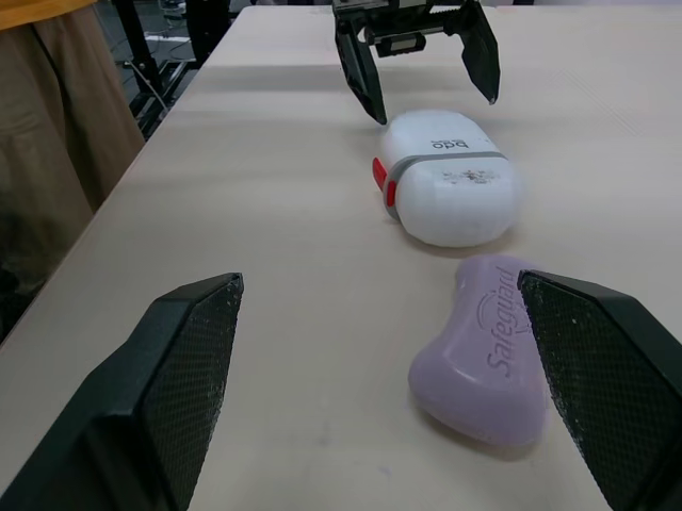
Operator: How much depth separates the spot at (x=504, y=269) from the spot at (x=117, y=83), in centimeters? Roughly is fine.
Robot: 60 cm.
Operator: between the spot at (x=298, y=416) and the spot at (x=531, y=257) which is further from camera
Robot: The spot at (x=531, y=257).
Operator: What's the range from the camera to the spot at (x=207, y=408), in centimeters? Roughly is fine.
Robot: 8 cm.
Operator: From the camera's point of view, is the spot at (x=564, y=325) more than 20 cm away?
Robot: No.
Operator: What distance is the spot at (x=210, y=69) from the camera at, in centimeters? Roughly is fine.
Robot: 46 cm.
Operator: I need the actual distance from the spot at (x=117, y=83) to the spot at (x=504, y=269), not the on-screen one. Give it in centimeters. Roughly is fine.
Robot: 85 cm.
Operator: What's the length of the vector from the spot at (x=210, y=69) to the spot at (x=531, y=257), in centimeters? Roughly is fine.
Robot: 41 cm.
